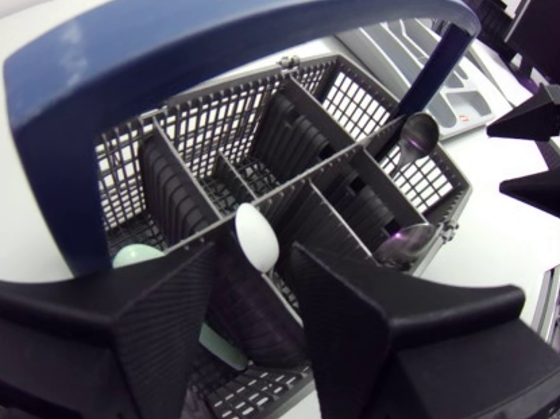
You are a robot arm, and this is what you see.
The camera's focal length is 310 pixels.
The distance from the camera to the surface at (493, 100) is 24.6 in.
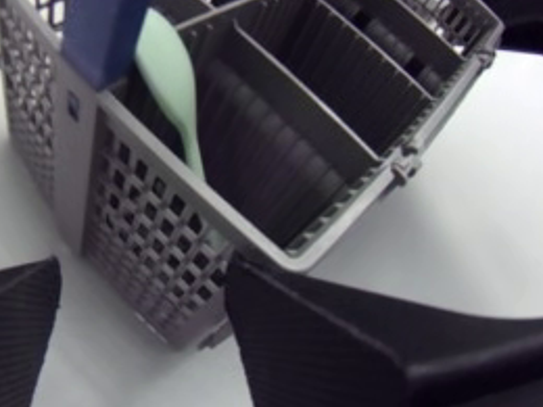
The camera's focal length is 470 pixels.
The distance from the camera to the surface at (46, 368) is 6.9 in.
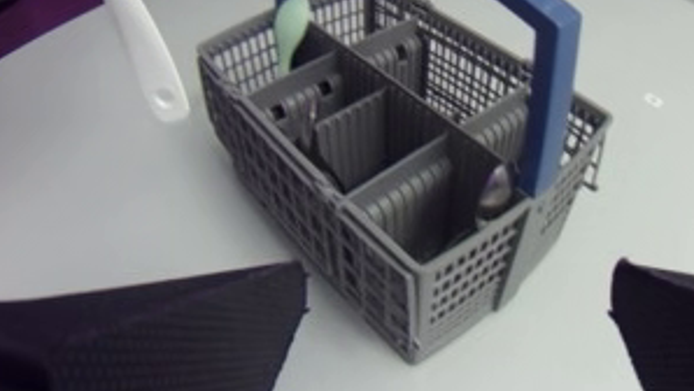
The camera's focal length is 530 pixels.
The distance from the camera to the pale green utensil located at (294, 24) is 13.2 in.
